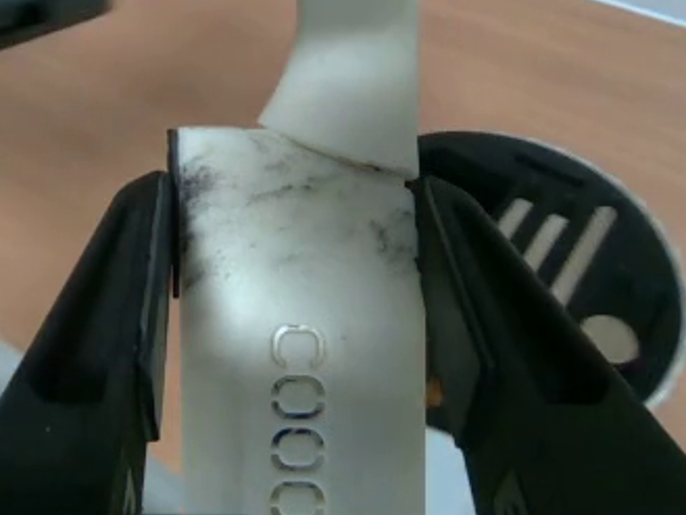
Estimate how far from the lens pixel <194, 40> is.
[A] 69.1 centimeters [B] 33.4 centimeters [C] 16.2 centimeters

[A] 69.1 centimeters

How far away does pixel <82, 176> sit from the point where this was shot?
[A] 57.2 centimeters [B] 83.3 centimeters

[A] 57.2 centimeters

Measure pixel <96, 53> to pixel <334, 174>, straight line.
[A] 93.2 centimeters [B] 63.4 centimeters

[B] 63.4 centimeters

